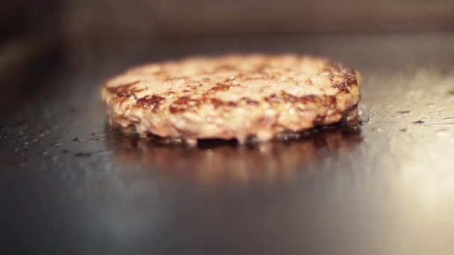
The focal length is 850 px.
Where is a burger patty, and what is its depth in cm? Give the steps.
Pixel: (231, 97)
Edges: (106, 101), (359, 92)
Apparent span = sqrt((359 - 106)^2 + (101 - 92)^2) = 253 px
True span: about 10.3 cm
Distance from the camera = focal length * true span / apparent span = 850 * 10.3 / 253 = 34.6 cm
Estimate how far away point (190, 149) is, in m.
0.335
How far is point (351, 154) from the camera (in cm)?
32.4
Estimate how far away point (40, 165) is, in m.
0.330
